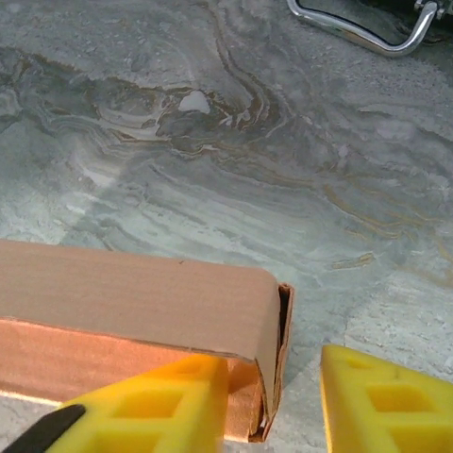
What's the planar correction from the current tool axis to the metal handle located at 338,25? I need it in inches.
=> right 1.8, up 3.5
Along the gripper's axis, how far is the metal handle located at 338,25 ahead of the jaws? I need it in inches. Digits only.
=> 8.7
